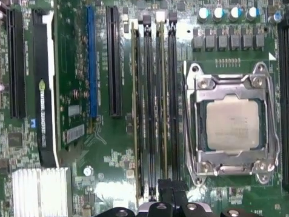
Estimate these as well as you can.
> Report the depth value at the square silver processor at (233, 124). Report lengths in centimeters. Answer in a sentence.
The camera is separated from the square silver processor at (233, 124) by 19.4 cm.
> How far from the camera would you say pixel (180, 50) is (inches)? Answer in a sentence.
The distance from the camera to pixel (180, 50) is 7.9 in.
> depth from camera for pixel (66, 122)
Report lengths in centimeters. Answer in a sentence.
Measured from the camera, pixel (66, 122) is 14.4 cm away.
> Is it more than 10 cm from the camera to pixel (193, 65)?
yes
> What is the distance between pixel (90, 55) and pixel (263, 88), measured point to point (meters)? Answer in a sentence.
The Euclidean distance from pixel (90, 55) to pixel (263, 88) measures 0.146 m.
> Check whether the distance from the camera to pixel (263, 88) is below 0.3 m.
yes
